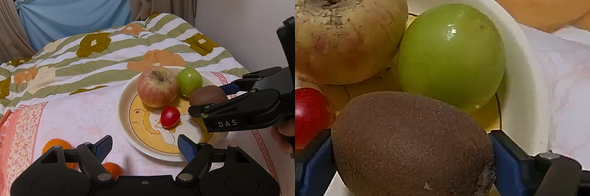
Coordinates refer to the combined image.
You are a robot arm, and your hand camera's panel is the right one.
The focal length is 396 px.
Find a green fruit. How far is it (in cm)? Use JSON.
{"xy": [451, 55], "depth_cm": 17.5}
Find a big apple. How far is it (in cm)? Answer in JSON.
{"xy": [336, 16], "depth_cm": 17.7}
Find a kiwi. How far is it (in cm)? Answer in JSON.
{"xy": [414, 160], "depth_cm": 11.3}
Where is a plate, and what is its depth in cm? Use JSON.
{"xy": [530, 58], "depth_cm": 18.8}
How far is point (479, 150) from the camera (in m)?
0.119
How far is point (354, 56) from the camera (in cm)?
18.1
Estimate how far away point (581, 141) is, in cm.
19.1
